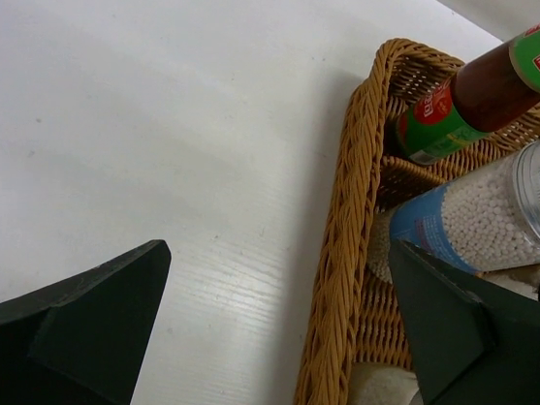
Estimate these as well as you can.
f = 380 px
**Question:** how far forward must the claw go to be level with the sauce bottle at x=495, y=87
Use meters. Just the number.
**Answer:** 0.130

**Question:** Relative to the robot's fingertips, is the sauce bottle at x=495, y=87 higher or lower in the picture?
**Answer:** higher

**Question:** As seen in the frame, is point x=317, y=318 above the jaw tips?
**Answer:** no

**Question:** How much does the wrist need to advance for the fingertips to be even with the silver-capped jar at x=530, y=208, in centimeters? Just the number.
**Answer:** 2.6

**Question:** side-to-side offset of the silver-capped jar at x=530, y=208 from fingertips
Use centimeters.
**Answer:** right: 11.5

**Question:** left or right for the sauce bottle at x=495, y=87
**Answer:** right

